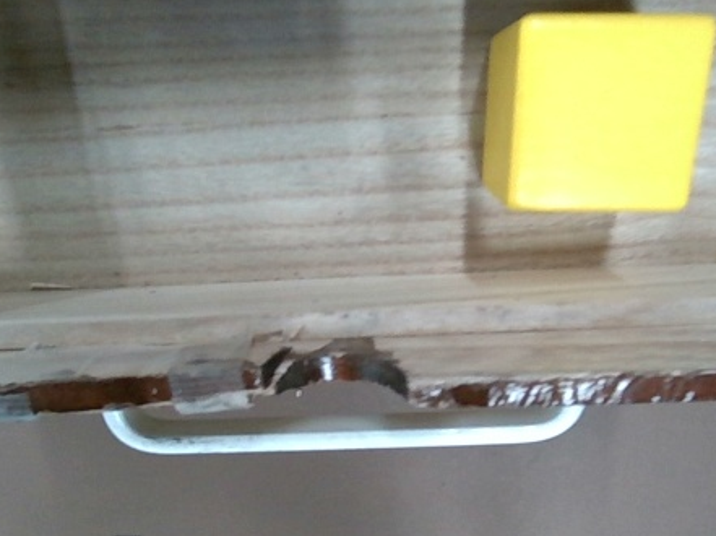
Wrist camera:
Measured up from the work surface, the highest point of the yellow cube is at 0.176 m.
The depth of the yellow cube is 0.161 m.
